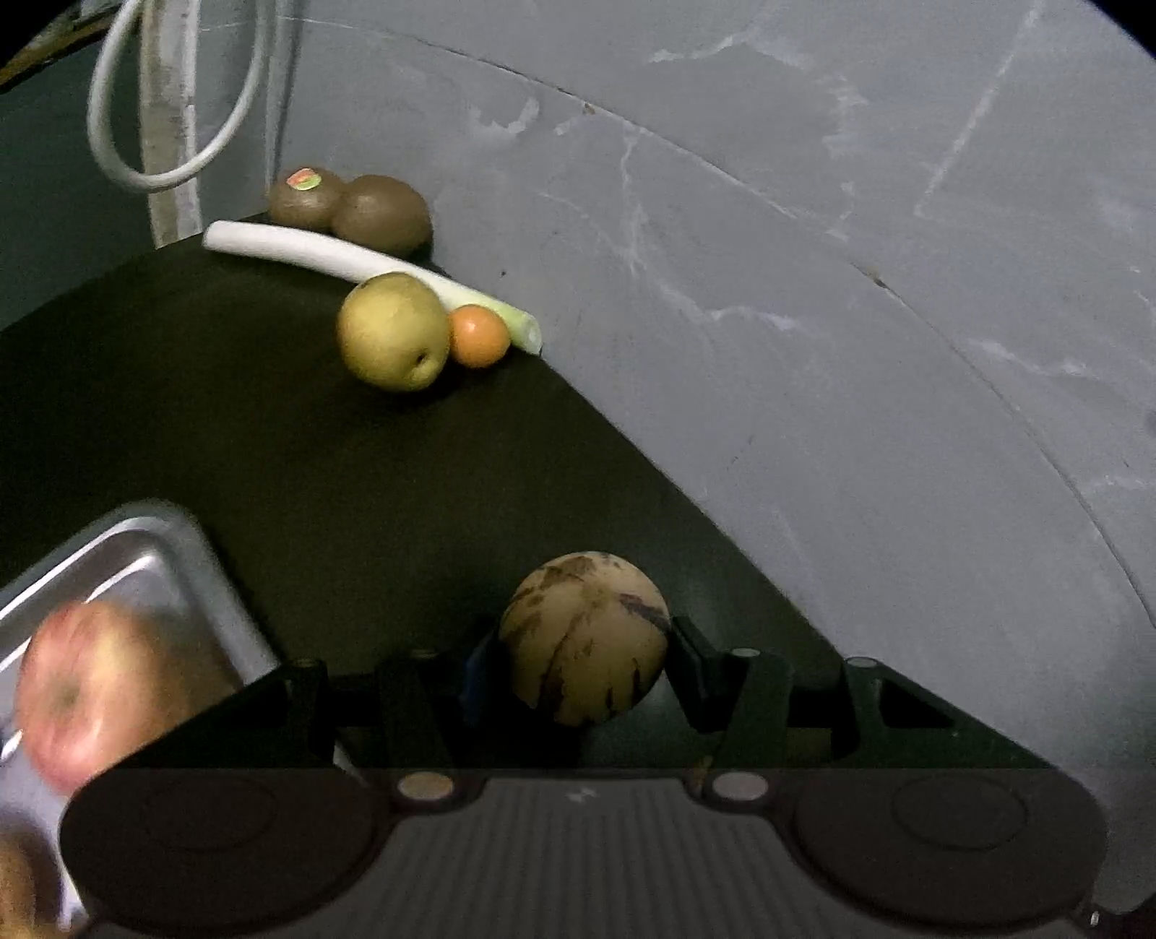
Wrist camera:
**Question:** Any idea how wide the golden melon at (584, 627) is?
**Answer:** 1.8in

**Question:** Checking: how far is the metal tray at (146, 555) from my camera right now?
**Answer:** 6.2in

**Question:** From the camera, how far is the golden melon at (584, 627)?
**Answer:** 5.2in

